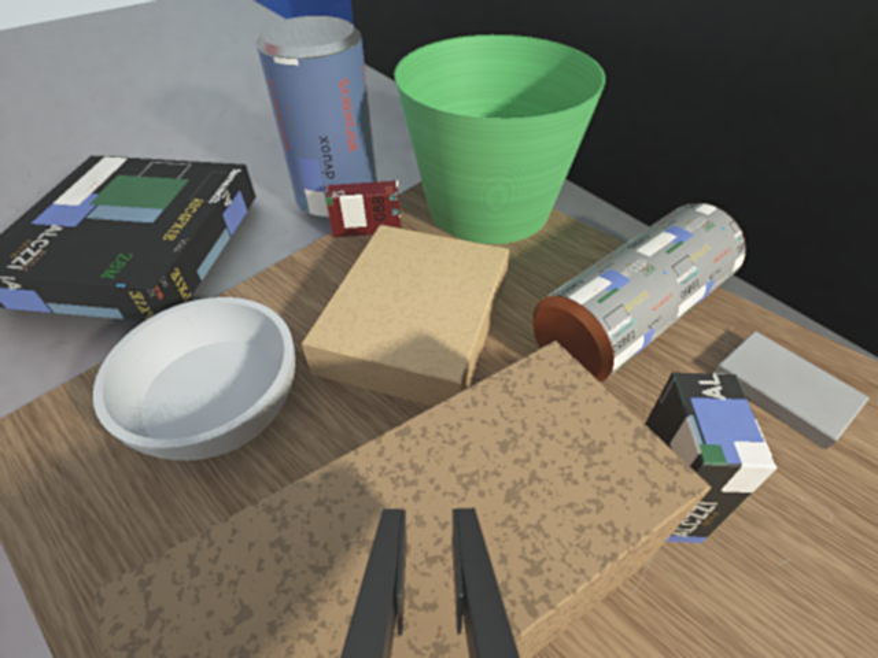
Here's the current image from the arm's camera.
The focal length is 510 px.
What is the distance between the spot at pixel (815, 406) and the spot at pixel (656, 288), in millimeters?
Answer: 99
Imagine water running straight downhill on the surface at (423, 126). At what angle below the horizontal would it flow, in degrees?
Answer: 79
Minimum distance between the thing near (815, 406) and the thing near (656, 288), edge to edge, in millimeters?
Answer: 32
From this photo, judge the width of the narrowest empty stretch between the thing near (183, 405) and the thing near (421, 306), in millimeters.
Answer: 4
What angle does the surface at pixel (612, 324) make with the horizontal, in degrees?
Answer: 37
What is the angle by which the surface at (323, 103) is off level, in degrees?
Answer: 90
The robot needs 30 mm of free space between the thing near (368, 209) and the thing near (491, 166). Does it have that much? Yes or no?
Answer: No.
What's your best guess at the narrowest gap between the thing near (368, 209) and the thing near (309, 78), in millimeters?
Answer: 6
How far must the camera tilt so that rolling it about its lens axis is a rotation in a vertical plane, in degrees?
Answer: 47
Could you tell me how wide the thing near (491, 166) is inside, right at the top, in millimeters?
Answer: 129
